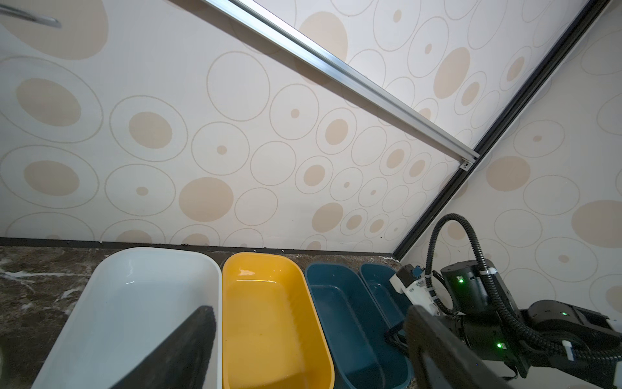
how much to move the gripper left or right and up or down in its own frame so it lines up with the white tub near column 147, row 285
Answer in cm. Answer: 26.6 cm left / 20.0 cm down.
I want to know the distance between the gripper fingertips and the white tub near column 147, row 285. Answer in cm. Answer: 38.6 cm.
